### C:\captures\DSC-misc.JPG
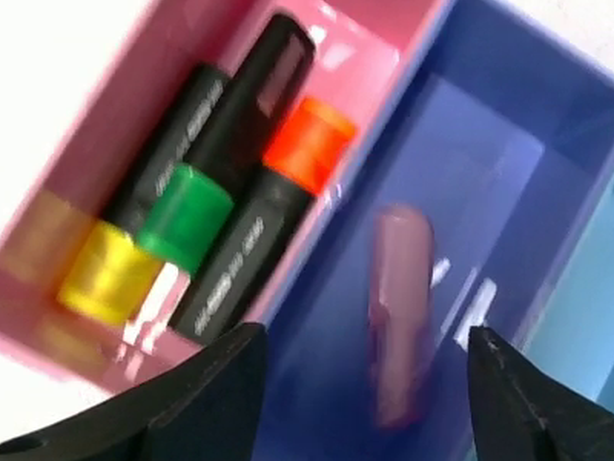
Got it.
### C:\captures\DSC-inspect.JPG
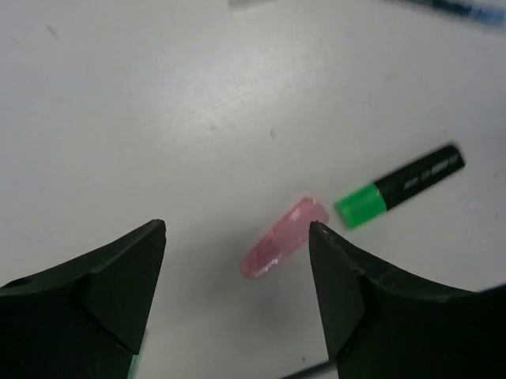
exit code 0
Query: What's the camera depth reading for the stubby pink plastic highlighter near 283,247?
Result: around 9.9 inches
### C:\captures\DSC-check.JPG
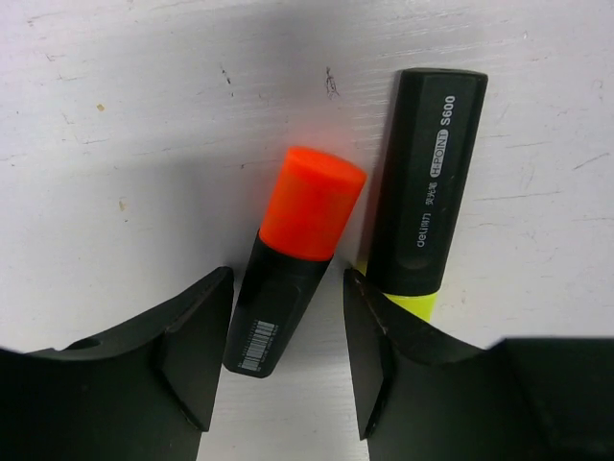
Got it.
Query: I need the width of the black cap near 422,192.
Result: around 1.0 inches
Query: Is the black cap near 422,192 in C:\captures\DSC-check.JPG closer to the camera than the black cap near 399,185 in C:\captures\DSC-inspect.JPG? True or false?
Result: true
